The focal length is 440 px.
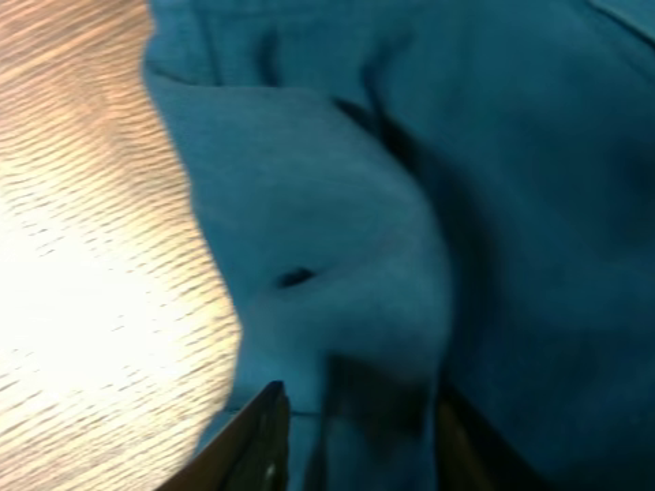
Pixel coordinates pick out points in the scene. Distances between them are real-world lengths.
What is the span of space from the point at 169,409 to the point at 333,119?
10.4 cm

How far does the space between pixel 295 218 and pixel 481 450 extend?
0.248 ft

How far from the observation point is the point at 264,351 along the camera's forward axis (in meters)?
0.125

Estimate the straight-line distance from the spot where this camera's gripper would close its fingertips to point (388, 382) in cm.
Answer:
1.6

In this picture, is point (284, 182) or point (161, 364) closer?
point (284, 182)

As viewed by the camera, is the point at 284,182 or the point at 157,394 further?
the point at 157,394

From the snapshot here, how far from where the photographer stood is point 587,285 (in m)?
0.131

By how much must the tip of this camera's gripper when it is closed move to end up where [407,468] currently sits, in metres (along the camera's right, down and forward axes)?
(0.014, 0.025, 0.020)

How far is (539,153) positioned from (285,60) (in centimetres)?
8.3

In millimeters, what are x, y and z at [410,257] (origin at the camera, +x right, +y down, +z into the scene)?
(20, 3, 104)

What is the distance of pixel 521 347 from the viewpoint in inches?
5.25

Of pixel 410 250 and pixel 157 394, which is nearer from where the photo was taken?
pixel 410 250

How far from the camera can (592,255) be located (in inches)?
5.20

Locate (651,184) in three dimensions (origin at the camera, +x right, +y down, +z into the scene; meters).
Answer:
(0.102, -0.019, 0.130)

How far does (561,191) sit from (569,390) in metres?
0.062

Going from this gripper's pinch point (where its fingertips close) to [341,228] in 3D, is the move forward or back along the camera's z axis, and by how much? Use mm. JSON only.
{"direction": "forward", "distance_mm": 20}

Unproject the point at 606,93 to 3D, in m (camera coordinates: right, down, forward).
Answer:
(0.087, -0.048, 0.131)

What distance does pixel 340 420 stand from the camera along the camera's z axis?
115mm

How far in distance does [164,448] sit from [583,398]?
13.3 cm

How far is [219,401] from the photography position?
14.5cm

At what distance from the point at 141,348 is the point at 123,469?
0.130 ft

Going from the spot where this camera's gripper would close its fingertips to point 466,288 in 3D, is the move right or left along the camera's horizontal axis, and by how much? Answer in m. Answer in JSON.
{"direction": "right", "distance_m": 0.036}

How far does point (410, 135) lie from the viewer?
0.442 ft

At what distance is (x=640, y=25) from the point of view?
4.99 inches

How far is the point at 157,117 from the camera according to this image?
0.470ft
